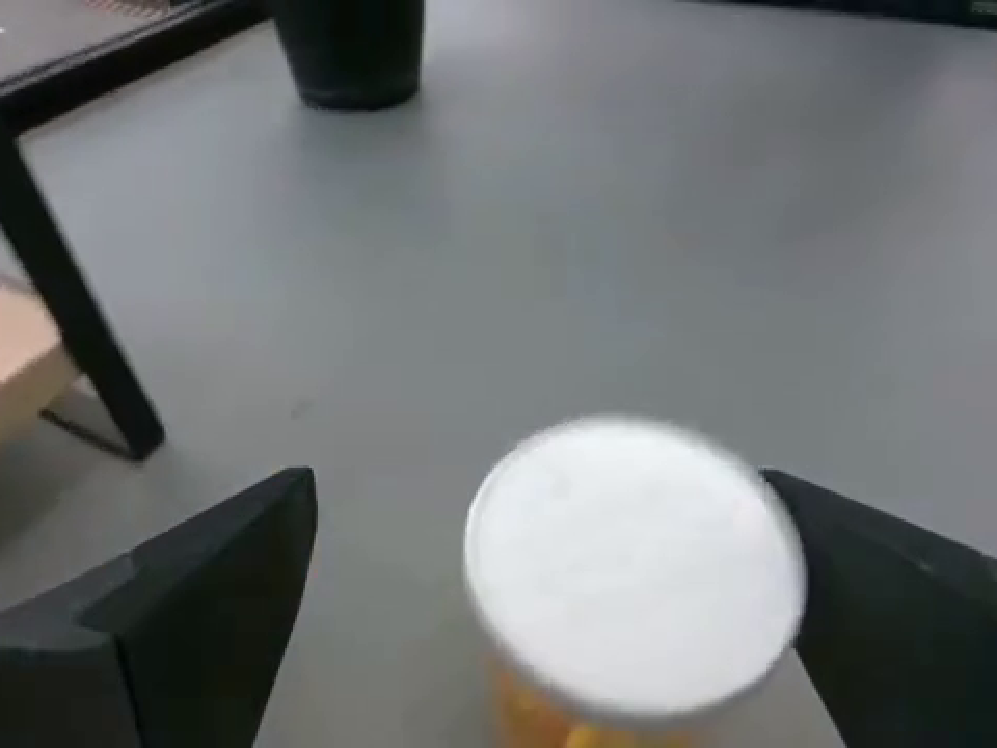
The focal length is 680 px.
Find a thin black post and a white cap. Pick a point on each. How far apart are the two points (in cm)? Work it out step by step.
Thin black post: pixel (17, 221), depth ≈ 13.0 cm
White cap: pixel (636, 562), depth ≈ 8.4 cm
Difference in the image plane ≈ 12.2 cm
Depth difference = 13.0 − 8.4 = 4.6 cm
Distance = √(difference in the image plane² + depth difference²) = √(12.2² + 4.6²) = 13.0 cm
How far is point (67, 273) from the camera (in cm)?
14.3
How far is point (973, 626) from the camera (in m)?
0.064
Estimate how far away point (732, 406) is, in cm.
19.4
